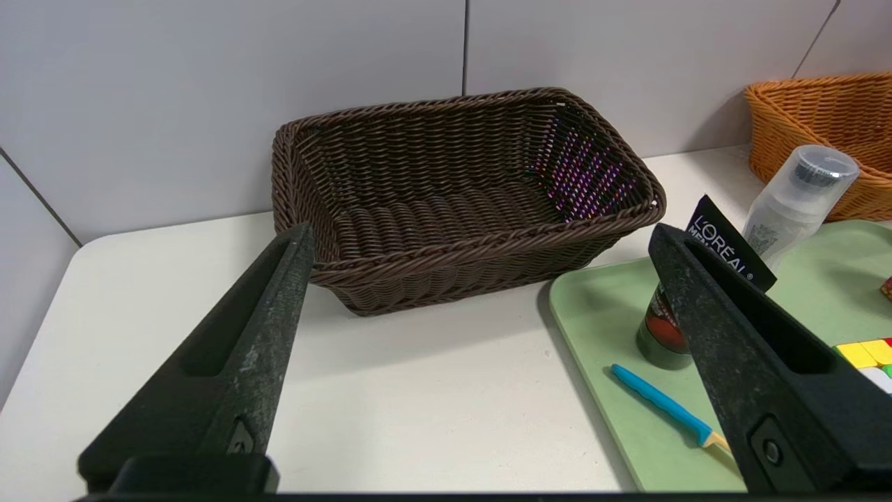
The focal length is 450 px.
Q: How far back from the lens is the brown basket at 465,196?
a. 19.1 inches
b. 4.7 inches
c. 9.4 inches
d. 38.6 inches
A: a
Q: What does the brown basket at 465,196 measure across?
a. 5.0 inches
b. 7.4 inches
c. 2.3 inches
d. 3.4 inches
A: b
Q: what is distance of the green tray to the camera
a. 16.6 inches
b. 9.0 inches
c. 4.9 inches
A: a
